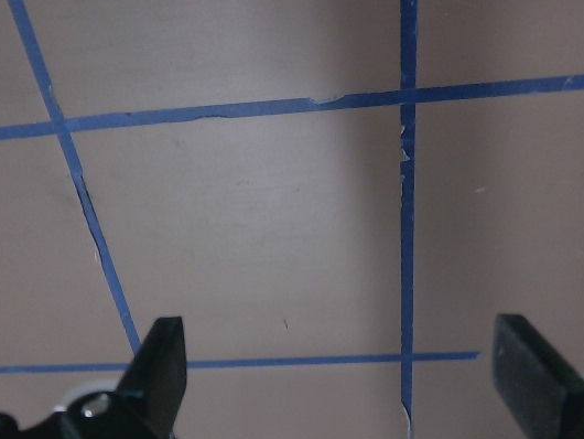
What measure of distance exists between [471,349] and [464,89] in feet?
0.756

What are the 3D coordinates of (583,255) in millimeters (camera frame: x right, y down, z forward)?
(220, 27, 386)

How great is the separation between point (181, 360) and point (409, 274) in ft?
0.958

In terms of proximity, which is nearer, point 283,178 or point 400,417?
point 283,178

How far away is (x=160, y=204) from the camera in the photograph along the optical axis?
1.271 feet

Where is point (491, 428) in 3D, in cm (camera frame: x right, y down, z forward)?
(19.0, 19.9, 49.3)

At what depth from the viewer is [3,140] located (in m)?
0.368

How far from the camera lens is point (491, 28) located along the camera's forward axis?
30.6 centimetres

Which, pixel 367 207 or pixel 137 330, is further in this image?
pixel 137 330

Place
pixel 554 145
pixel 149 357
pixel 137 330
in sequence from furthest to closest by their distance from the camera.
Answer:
1. pixel 137 330
2. pixel 554 145
3. pixel 149 357

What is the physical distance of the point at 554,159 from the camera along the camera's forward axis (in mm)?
347

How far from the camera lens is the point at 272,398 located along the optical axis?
1.614 ft

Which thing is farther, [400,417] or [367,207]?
[400,417]

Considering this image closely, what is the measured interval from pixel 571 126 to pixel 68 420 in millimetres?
342

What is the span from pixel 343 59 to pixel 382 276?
174mm

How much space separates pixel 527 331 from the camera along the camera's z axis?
0.425 ft

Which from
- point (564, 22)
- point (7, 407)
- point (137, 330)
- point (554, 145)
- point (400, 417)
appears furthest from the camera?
point (7, 407)

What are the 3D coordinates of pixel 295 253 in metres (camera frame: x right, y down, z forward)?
(0.003, 0.026, 0.402)

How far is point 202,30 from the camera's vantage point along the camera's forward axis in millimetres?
318

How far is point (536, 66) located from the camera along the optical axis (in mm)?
316

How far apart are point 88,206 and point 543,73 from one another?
332 mm

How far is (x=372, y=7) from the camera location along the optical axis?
0.304 m

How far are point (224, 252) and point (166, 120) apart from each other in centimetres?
11.2
